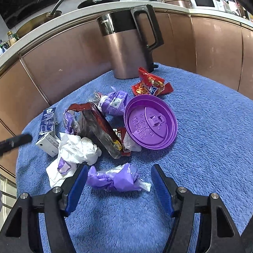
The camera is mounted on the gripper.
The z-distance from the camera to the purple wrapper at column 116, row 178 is 0.118 m.
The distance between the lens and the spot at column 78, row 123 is 0.209 m.
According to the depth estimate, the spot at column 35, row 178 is 0.179 m from the camera.
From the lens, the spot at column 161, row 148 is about 0.149 m away.
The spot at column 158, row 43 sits 0.283 m from the camera.
